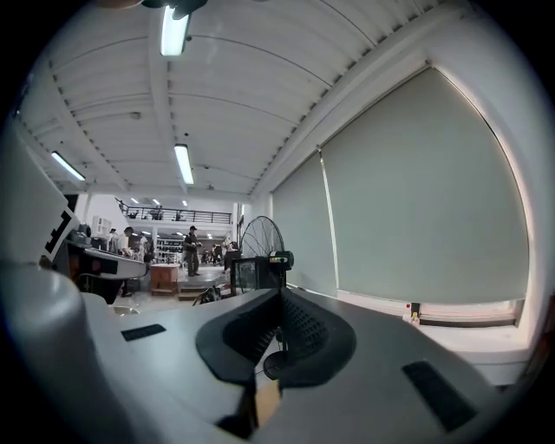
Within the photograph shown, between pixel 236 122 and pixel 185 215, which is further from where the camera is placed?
pixel 185 215

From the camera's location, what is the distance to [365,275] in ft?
4.157

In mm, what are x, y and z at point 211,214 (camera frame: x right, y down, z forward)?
(-2464, -254, 4641)

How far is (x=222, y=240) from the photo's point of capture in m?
4.725

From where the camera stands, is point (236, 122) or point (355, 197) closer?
point (355, 197)

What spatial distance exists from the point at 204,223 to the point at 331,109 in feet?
15.888

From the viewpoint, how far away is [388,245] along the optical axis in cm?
108.5

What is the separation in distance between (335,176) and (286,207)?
1.378m

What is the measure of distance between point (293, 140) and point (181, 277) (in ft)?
17.011

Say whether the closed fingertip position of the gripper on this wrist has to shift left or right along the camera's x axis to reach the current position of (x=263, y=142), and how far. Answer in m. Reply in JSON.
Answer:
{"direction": "left", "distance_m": 0.268}

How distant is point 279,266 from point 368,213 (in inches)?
44.16

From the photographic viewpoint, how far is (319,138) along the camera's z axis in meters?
1.851

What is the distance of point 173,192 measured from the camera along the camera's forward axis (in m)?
3.456

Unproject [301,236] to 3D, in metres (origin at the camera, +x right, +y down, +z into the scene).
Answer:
(0.450, 0.277, 2.415)

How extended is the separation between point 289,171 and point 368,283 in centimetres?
241.1

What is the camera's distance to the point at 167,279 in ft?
9.534

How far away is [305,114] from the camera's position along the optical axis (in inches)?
70.05

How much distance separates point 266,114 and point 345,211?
6.247ft

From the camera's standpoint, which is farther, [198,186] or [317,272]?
[198,186]

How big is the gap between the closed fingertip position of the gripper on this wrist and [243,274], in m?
1.634

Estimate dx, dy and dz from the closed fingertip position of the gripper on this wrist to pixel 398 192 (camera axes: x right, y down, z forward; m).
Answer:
(1.195, -0.341, 0.903)

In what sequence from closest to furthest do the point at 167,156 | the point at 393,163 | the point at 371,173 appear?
the point at 393,163
the point at 371,173
the point at 167,156

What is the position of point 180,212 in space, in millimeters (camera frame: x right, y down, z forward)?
(-3636, -323, 4352)

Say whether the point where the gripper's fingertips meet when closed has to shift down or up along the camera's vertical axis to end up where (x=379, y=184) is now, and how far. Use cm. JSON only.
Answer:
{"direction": "up", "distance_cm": 45.4}

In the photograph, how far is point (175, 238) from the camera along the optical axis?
4.394 m

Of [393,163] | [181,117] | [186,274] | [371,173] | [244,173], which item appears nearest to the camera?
[393,163]

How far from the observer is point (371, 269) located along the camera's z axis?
121.5 centimetres
